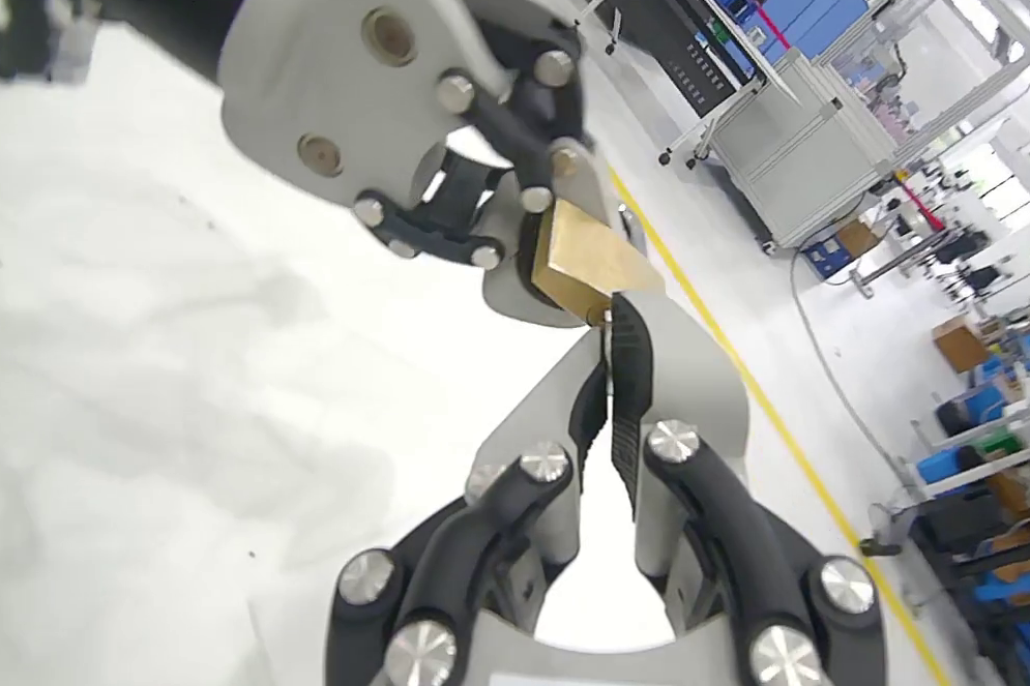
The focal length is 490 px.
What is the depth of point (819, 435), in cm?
232.3
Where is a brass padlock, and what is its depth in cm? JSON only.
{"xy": [588, 269], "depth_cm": 14.3}
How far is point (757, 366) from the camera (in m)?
2.290
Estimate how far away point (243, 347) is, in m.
0.271
